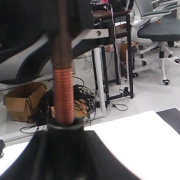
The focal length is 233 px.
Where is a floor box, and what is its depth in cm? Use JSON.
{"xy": [24, 100], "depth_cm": 201.5}
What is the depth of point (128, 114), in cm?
195.4
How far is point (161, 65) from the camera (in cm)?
248.7
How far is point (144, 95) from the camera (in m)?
2.180
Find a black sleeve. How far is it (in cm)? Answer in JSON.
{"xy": [65, 165], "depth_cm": 10.4}
